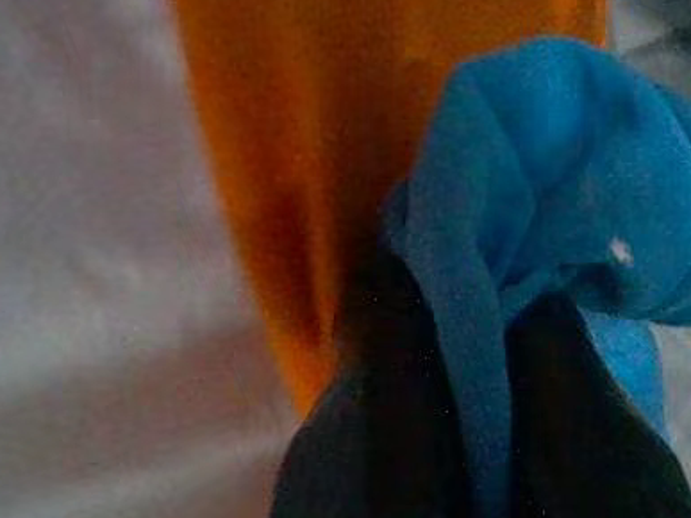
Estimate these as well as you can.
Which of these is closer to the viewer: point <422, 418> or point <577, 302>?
point <422, 418>

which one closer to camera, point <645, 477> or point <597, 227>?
point <645, 477>

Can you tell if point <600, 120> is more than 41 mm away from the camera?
yes

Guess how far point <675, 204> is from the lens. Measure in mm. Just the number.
79

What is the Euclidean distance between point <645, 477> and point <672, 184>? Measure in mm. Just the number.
35

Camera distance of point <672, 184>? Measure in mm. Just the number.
78

